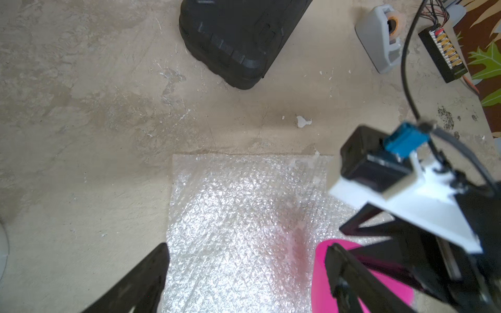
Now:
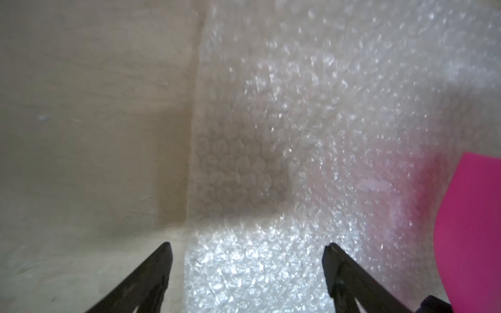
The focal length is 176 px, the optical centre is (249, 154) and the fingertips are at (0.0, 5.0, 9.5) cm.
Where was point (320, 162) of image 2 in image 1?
[232, 240]
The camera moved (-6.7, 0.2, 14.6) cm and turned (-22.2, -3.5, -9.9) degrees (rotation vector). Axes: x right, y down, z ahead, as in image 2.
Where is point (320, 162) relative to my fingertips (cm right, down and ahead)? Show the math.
In image 1: (232, 240)
Lens distortion: small
Corrected for the turn = (232, 240) rotated by (22.2, 3.5, 9.9) degrees = (237, 163)
Parallax in x = 237 - 320 = -83 px
Pixels from centre = 237 - 249 = -12 px
Depth = (focal length * move right - pixels from centre * move ahead) / parallax = (176 * (-6.7) - (-12) * 14.6) / (-83) = (-1179.2 - (-175.2)) / (-83) = -1004 / (-83) = 12.1 cm
Right of the camera = (x - centre x) * depth / focal length = (320 - 249) * 12.1 / 176 = 4.9 cm
Down from the camera = (y - centre y) * depth / focal length = (162 - 154) * 12.1 / 176 = 0.5 cm
From the fingertips = (right, down, depth) - fingertips = (4.9, 0.5, 12.1) - (0.0, 5.0, 9.5) = (4.9, -4.5, 2.6) cm
Between the fingers? no
